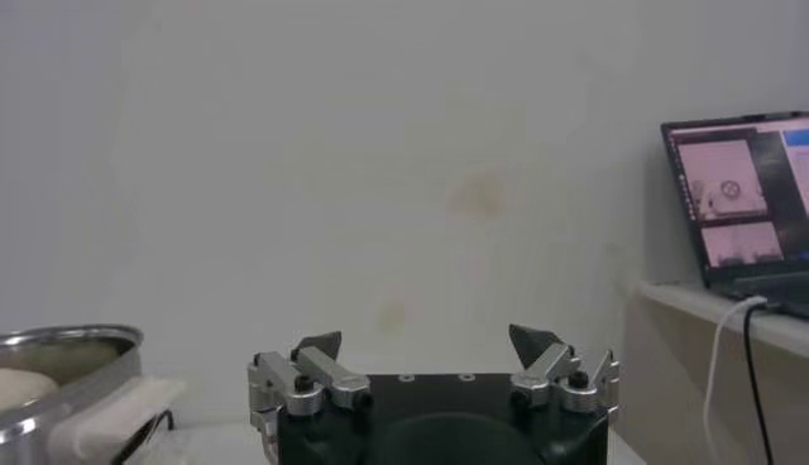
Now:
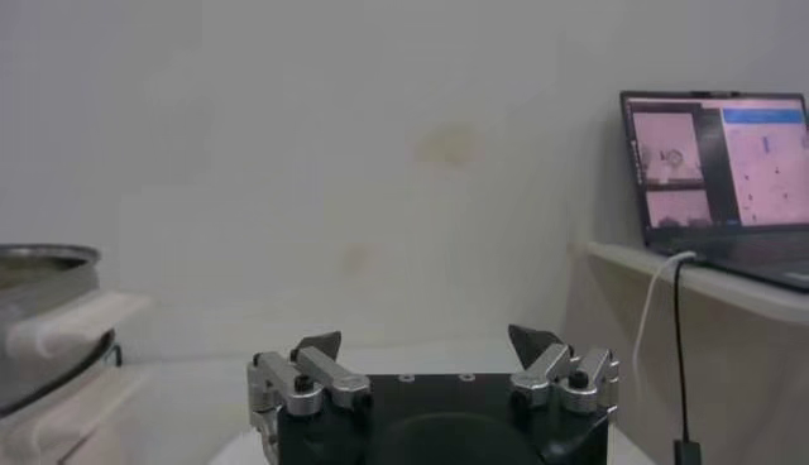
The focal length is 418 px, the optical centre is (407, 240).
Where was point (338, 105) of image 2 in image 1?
[369, 163]
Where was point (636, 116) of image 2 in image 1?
[682, 149]
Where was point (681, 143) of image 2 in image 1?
[737, 172]
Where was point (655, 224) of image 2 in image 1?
[715, 263]
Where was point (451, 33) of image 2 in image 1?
[477, 83]
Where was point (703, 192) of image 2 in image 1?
[769, 224]
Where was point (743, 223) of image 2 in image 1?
out of view
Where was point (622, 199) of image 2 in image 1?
[675, 235]
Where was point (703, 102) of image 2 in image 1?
[758, 127]
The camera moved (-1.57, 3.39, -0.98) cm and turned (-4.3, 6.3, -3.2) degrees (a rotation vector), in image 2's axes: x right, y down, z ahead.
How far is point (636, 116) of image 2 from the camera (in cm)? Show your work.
In image 1: (682, 149)
Lens distortion: small
Corrected for the turn = (682, 149) rotated by (4.3, -6.3, 3.2) degrees = (630, 136)
Parallax in y = 136 - 116 = 20 px
Pixels from centre = 136 - 240 = -104 px
Depth = (focal length * move down - pixels from centre * move ahead) / parallax = (418 * 3.39 - (-104) * (-0.98)) / 20 = (1417.02 - 101.92) / 20 = 1315.1 / 20 = 65.8 cm
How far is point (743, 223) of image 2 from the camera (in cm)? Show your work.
In image 1: out of view, so can't triangulate
Depth by eye ~ 65.3 cm
